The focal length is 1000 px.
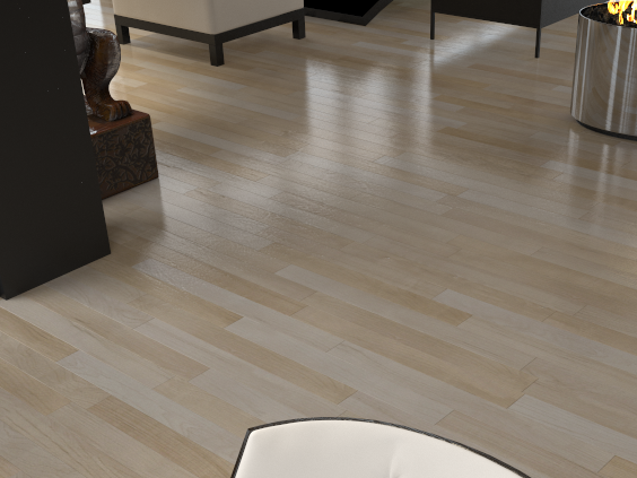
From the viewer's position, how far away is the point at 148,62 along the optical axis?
21.4 feet

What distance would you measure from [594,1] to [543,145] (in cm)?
206

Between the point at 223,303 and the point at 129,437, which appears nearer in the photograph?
the point at 129,437

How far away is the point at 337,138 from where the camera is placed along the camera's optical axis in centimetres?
511

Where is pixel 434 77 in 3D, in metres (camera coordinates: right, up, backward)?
(0.67, 0.93, -5.95)

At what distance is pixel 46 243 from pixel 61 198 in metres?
0.18

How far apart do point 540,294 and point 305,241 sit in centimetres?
99

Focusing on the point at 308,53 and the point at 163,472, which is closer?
the point at 163,472

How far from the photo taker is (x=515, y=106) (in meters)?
5.42

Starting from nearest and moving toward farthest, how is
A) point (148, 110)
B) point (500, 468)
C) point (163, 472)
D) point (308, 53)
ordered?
point (500, 468) < point (163, 472) < point (148, 110) < point (308, 53)

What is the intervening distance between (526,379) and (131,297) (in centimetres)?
148

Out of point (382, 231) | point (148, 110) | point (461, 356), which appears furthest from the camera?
point (148, 110)

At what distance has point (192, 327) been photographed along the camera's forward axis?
136 inches

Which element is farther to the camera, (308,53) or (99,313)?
(308,53)

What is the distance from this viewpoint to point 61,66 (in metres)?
3.65

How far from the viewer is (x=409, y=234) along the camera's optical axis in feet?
13.3

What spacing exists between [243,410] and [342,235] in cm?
125

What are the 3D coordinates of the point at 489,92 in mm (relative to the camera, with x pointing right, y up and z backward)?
(949, 805, -5662)

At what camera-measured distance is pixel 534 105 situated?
5.42m

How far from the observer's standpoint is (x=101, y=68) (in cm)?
446

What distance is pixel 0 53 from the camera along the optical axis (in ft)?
11.3

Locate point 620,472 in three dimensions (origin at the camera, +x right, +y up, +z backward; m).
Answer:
(0.82, -0.63, -2.65)

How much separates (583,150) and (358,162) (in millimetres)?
1065
